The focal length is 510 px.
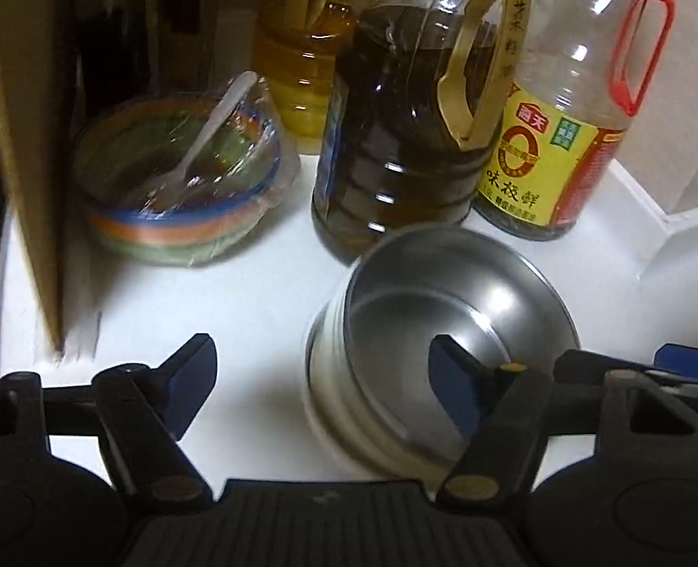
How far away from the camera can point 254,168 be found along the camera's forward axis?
0.984ft

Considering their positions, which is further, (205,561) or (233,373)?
(233,373)

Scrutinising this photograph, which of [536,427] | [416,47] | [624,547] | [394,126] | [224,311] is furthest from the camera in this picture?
[224,311]

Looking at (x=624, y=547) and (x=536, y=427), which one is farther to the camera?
(x=536, y=427)

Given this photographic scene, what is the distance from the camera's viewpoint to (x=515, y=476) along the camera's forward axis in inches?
2.65

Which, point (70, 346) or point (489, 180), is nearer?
point (70, 346)

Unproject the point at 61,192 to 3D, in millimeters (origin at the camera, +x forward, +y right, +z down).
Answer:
(297, -192, -56)

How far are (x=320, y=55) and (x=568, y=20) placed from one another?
0.181 m

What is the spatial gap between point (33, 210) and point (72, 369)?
0.102 m

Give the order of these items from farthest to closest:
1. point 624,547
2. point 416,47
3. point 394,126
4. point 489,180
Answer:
point 489,180, point 394,126, point 416,47, point 624,547

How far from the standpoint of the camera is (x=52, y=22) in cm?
22.7

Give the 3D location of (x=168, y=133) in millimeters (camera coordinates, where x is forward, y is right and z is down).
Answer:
(334, -129, -105)

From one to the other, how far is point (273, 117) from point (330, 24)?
8.4cm

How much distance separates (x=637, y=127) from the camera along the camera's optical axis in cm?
36.9

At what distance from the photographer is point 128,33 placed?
1.079 feet

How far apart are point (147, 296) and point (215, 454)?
11.1 centimetres

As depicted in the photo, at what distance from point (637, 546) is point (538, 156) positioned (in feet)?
1.072

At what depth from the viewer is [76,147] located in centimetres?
28.5

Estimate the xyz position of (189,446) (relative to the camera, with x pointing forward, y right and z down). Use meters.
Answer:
(0.249, -0.082, 0.088)

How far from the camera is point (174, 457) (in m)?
0.071

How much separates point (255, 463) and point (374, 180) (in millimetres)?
169

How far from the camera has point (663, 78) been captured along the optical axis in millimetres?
330

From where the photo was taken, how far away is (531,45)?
30.4cm
